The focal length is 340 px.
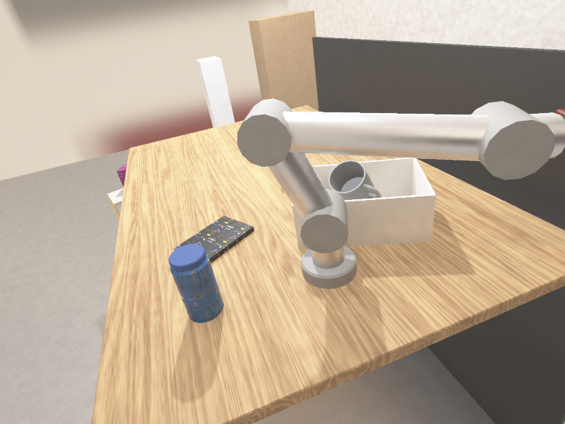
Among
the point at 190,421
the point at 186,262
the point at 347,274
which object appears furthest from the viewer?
the point at 347,274

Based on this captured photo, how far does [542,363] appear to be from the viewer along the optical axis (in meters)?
0.994

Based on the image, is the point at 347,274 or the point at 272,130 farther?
the point at 347,274

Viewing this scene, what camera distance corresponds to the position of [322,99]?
1.890 metres

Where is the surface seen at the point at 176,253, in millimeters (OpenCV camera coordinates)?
(-192, 75, 624)

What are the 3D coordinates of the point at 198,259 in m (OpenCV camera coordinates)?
(-0.147, 0.083, 0.599)

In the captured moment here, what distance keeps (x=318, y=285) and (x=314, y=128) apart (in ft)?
1.036

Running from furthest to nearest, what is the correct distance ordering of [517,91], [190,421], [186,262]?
[517,91] > [186,262] > [190,421]

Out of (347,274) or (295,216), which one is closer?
(347,274)

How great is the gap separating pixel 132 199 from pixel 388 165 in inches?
33.58

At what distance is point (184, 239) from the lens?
0.928 m

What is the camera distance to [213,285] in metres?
0.641

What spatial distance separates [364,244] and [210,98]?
7.704 feet

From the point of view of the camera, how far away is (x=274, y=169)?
596mm

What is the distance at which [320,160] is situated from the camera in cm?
124.4

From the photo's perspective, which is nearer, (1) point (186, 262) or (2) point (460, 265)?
(1) point (186, 262)

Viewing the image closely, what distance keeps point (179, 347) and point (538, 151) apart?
0.646 m

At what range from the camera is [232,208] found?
3.393 ft

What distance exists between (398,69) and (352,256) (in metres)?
0.822

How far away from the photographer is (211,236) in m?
0.895

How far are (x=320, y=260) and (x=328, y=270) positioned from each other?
26mm

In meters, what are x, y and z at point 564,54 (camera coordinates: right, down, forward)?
(0.581, -0.324, 0.710)

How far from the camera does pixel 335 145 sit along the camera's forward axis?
0.543 m
